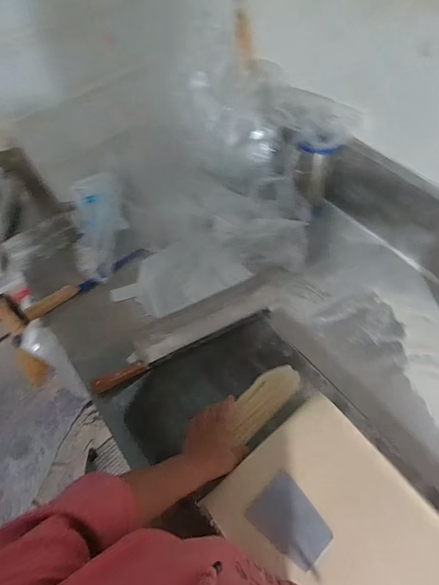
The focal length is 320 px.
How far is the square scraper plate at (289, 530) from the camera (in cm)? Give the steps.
Edges: (249, 504), (318, 576)
Real size across the view ≈ 14.2 cm
Apparent size = sqrt((318 - 249)^2 + (576 - 504)^2) = 100 px
Distance = focal length * real size / apparent size = 320 * 14.2 / 100 = 45.4 cm
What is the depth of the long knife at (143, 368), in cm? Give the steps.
Edges: (91, 389), (268, 312)
Real size across the view ≈ 40.9 cm
Apparent size = sqrt((268 - 91)^2 + (389 - 312)^2) = 193 px
Distance = focal length * real size / apparent size = 320 * 40.9 / 193 = 67.8 cm
